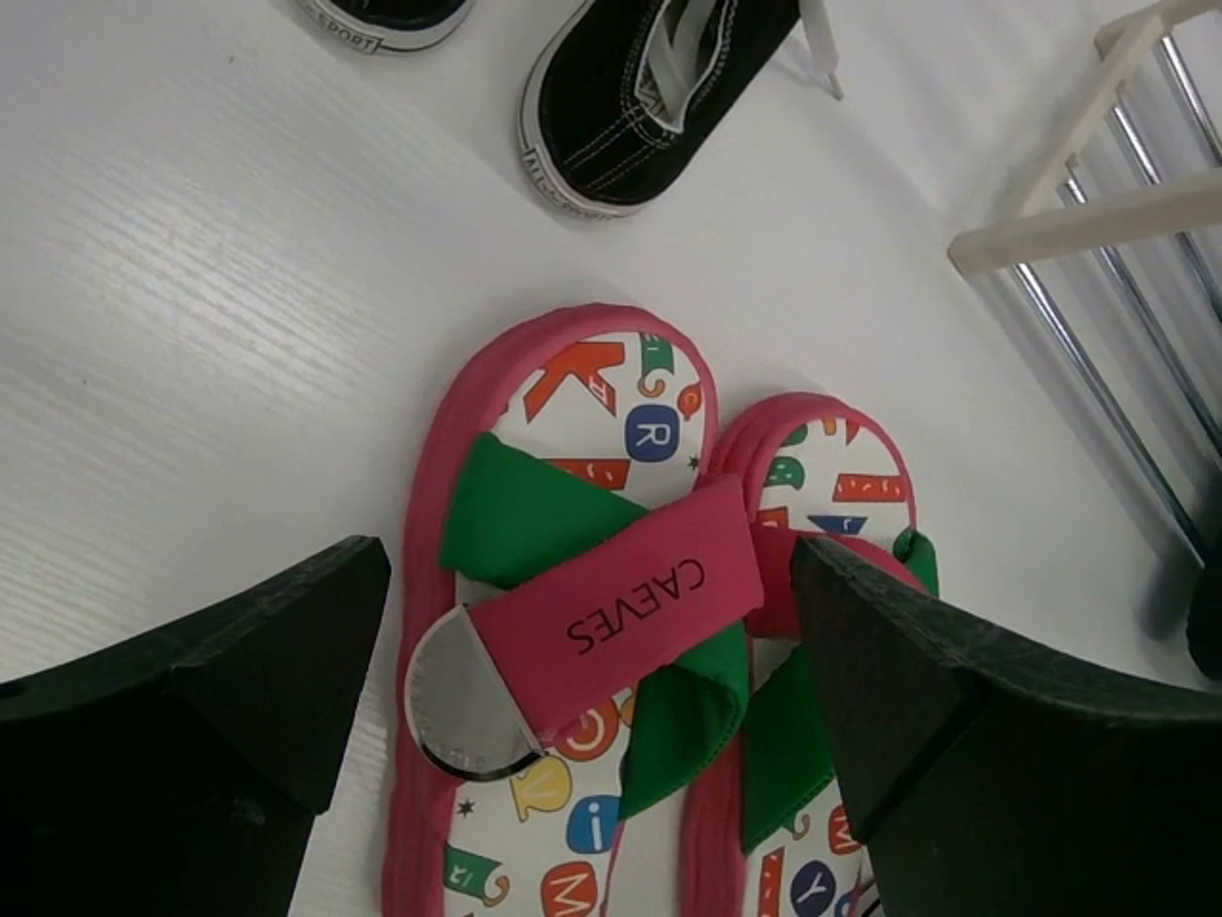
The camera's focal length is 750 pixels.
Would a 0.075 m slot accommodate the pink strap at pixel (617, 612) widthwise? Reply YES or NO.
YES

Report the longest visible dimension of the pink strap at pixel (617, 612). Answer in meters.
0.090

In the actual world, the black-white sneaker at pixel (396, 27) is how far from the flip-flop at pixel (575, 428), in meters?
0.140

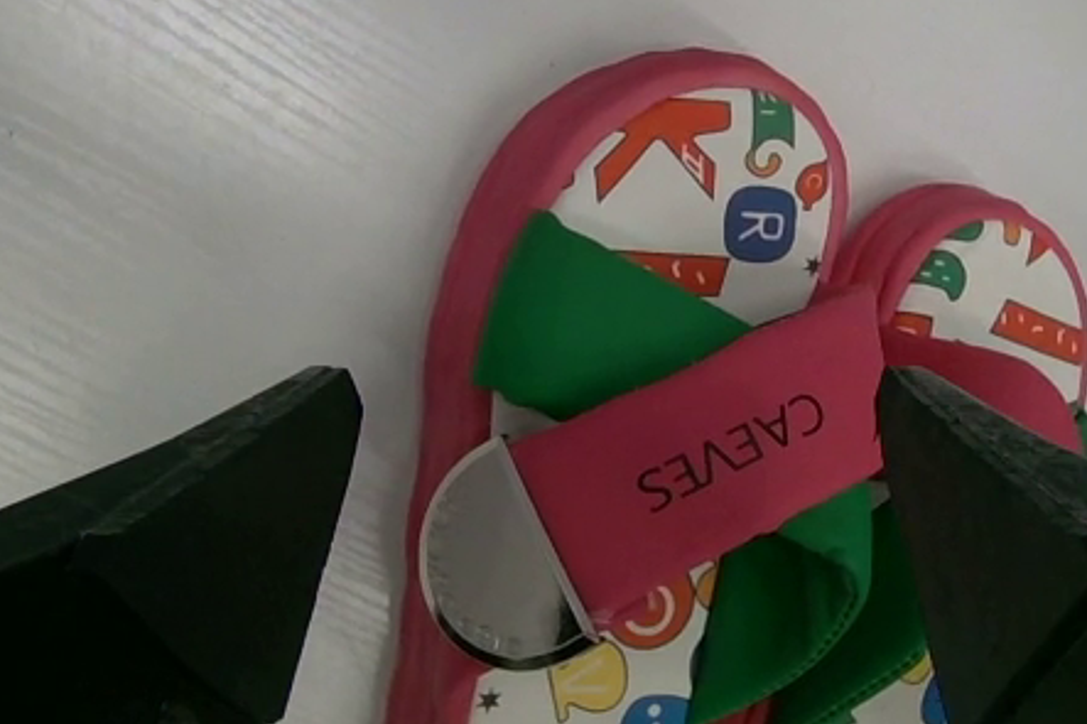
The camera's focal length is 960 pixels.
Would a 0.05 m slot accommodate the round silver tag at pixel (494, 585) widthwise? Reply YES or NO.
YES

Report the longest visible dimension of the round silver tag at pixel (494, 585). Answer in meters.
0.047

In the actual world, the pink strap at pixel (690, 465) is how far from the round silver tag at pixel (494, 585), in meters?
0.051

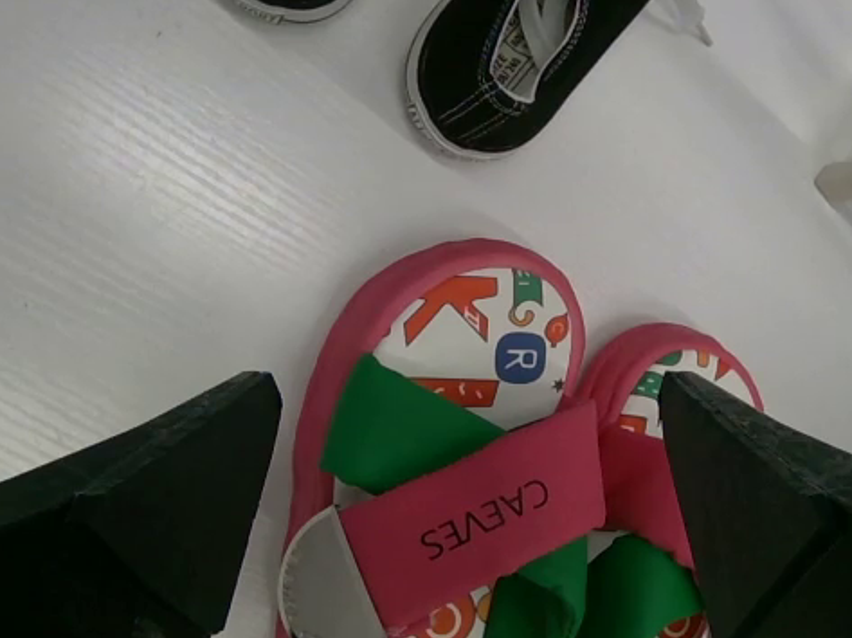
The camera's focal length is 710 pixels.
In the actual world, the flip-flop at pixel (456, 352) is how far from the pink strap at pixel (463, 525), in meters?
0.069

